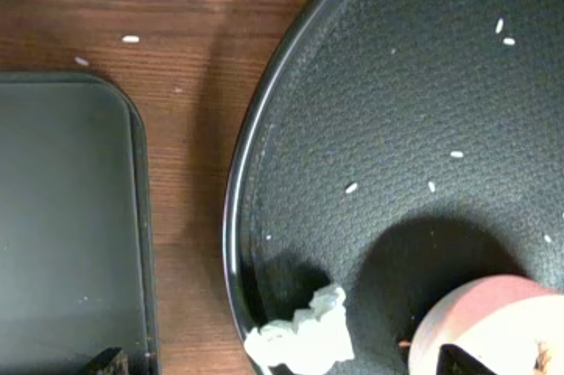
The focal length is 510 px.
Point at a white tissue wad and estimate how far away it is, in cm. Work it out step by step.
Location: (304, 343)
Endpoints: (258, 365), (345, 319)
Size in pixels = sqrt((345 - 258)**2 + (365 - 319)**2) = 98 px
Real size ~ 5.1 cm
Distance = focal length * real size / size in pixels = 510 * 5.1 / 98 = 26.5 cm
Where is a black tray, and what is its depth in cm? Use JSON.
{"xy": [398, 86], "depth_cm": 24.8}
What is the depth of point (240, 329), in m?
0.258
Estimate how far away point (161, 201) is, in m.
0.251
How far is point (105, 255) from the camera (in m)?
0.254
